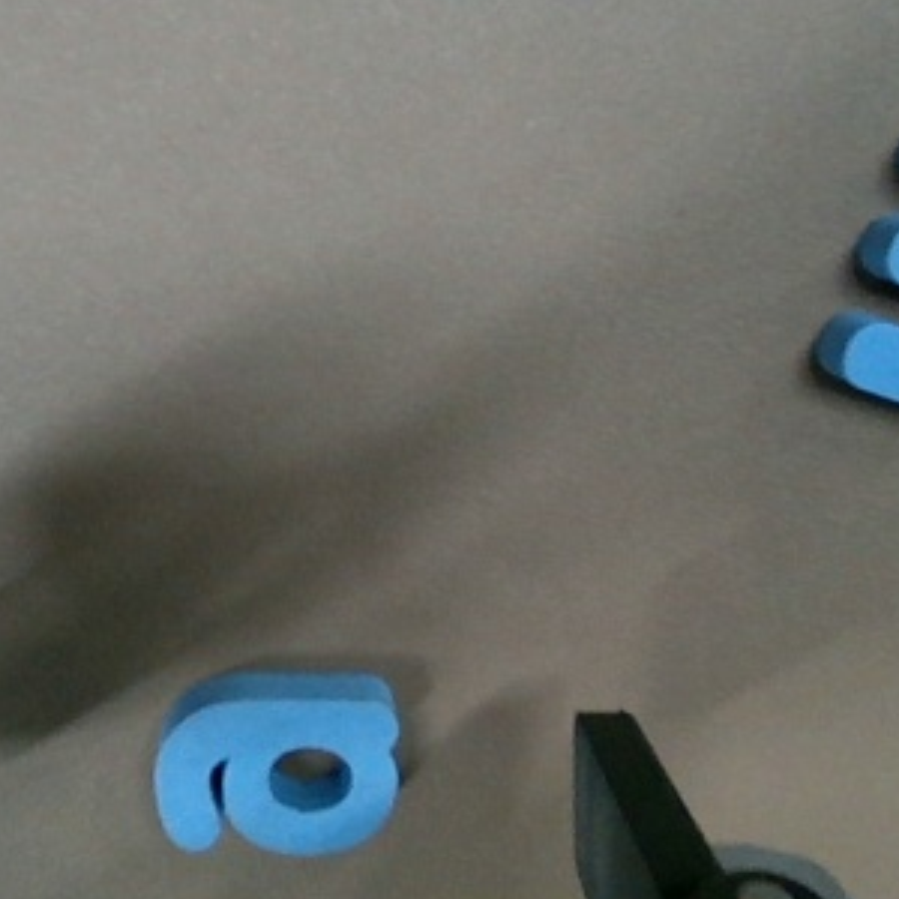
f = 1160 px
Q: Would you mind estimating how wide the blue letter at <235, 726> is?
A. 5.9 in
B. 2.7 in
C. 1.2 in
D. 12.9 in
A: C
